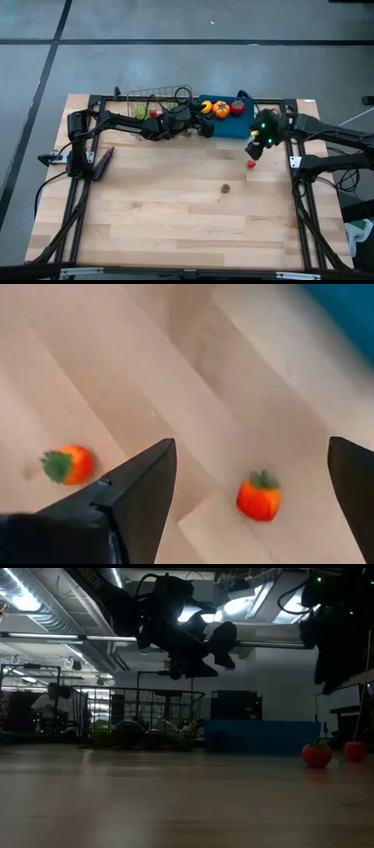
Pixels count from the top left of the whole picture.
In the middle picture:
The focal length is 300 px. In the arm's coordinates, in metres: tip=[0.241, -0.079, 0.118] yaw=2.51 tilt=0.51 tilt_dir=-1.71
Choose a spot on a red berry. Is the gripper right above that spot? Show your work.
Red berry: at (259, 496)
Where the gripper would land: (279, 440)
Gap right in the picture ≈ -0.011 m
Gap up in the picture ≈ -0.035 m
Picture right, in the arm's axes = (cos(yaw), sin(yaw)) = (cos(2.51), sin(2.51)) = (-0.807, 0.590)
Picture up, in the arm's axes = (-sin(yaw), cos(yaw)) = (-0.590, -0.807)
Move = gap right * picture right + gap up * picture up = -0.011 * (-0.807, 0.590) + (-0.035) * (-0.590, -0.807) = (0.030, 0.022) m
Target = tip + move = (0.241, -0.079) + (0.030, 0.022) = (0.271, -0.057) m
Length of the move = sqrt(0.030^2 + 0.022^2) = 0.037 m
Lined up (within 0.02 m)? 0.037 >= 0.02, so no
